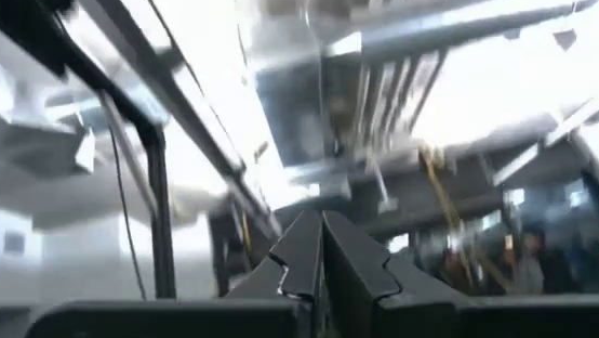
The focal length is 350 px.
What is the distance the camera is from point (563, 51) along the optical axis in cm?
309.0

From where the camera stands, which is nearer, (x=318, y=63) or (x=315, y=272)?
(x=315, y=272)

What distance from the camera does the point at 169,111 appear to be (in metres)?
1.623

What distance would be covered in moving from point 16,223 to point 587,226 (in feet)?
21.209

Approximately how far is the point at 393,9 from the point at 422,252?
10.990 ft

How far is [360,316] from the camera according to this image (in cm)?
7.1

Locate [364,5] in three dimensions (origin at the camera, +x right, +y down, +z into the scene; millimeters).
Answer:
(406, -1011, 2190)

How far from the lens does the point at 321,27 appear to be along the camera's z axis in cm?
217.9

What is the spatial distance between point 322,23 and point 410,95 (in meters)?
1.511

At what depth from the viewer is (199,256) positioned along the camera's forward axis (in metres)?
4.311

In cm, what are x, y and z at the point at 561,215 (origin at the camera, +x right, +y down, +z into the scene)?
(327.8, 57.5, 442.3)

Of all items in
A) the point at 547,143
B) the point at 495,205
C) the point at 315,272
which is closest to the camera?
the point at 315,272

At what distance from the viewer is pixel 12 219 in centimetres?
344.6

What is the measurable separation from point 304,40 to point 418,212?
332.6cm

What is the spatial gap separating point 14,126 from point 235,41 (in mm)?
1382

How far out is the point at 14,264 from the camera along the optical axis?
352.2 centimetres

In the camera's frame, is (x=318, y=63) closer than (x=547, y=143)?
Yes

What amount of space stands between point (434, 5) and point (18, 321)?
4971 millimetres

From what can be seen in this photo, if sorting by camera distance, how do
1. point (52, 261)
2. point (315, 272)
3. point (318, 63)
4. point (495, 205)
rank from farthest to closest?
point (495, 205), point (52, 261), point (318, 63), point (315, 272)

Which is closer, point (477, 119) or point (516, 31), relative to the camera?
point (516, 31)

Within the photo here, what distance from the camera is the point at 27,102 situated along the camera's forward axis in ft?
6.741

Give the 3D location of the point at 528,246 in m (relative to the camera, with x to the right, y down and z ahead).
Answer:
(2.834, 0.959, 4.382)

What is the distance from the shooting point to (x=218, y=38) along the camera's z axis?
6.972ft
